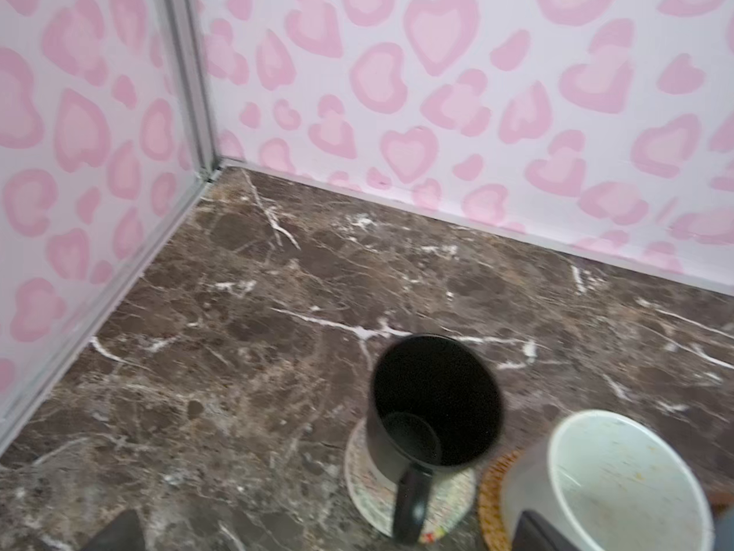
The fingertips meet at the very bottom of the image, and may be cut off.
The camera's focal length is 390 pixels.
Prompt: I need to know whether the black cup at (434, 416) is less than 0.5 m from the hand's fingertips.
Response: Yes

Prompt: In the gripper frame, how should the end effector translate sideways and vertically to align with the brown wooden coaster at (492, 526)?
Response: Right 12.9 cm; down 18.8 cm

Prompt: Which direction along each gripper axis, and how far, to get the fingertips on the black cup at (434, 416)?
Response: Right 9.0 cm; down 13.2 cm; forward 18.9 cm

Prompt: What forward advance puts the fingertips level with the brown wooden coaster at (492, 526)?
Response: 13.5 cm

